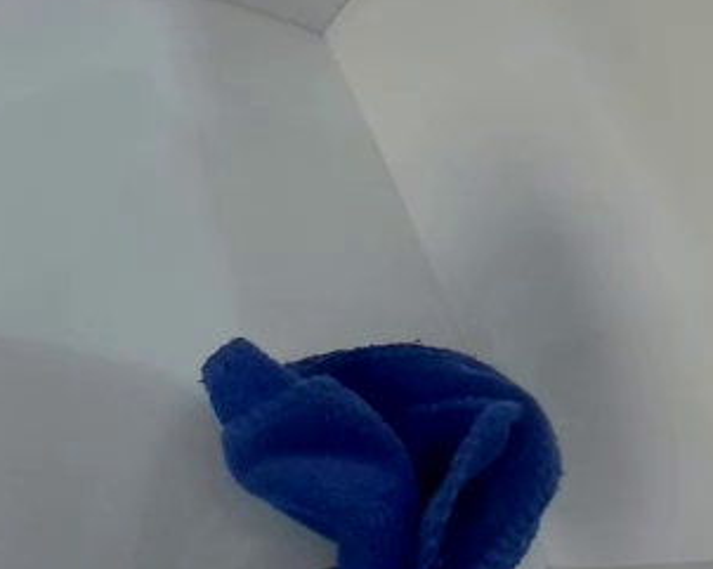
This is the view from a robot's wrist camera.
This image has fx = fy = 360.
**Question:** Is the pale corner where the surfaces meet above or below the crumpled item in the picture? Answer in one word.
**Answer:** Above

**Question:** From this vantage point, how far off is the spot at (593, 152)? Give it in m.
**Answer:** 0.123 m

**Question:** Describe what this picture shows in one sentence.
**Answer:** A crumpled blue cloth is at the bottom of the view, in front of plain whitish-grey surfaces that meet at a corner.

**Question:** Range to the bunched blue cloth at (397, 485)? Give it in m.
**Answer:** 0.070 m

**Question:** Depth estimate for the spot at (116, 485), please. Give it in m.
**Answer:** 0.099 m

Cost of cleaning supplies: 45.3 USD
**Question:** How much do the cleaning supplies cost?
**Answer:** The cleaning supplies cost 45.3 USD.

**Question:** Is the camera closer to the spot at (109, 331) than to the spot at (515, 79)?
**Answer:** yes

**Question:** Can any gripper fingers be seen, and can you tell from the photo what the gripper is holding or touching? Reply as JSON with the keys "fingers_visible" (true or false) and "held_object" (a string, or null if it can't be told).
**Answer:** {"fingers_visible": false, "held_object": null}

